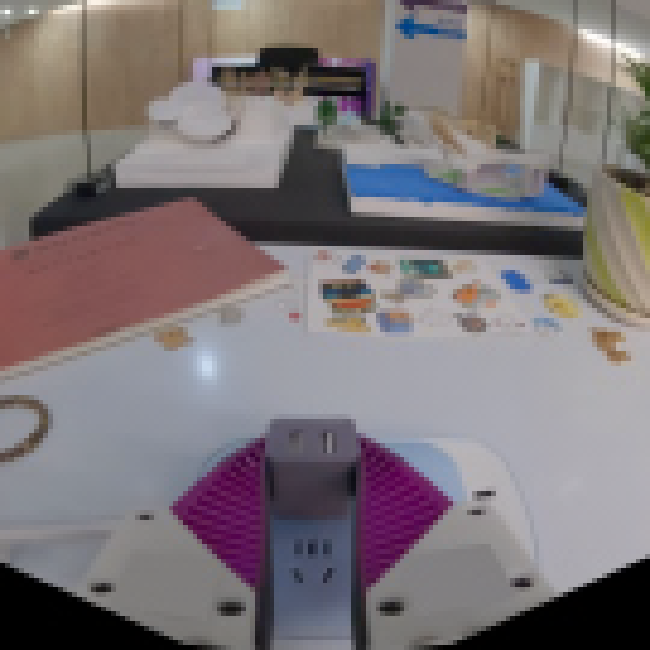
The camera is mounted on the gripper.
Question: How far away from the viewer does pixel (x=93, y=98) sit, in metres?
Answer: 4.285 m

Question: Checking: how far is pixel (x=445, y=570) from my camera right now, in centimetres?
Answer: 7.8 cm

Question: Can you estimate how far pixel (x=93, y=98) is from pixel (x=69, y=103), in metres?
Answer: 0.351 m

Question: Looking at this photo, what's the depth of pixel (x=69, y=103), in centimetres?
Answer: 417.4 cm

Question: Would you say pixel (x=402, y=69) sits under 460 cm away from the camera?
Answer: yep

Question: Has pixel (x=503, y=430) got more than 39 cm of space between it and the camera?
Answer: nope

